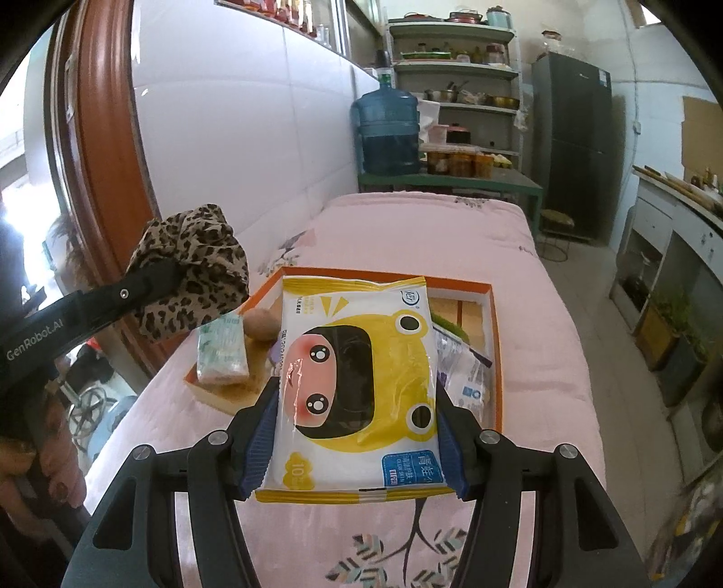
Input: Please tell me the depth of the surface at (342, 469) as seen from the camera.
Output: 8.8 cm
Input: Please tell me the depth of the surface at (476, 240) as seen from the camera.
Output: 50.0 cm
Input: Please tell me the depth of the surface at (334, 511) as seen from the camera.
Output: 16.9 cm
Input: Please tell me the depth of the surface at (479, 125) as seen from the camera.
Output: 176.3 cm
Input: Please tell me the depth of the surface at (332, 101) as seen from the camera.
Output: 76.4 cm
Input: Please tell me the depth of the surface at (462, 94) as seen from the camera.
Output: 151.9 cm
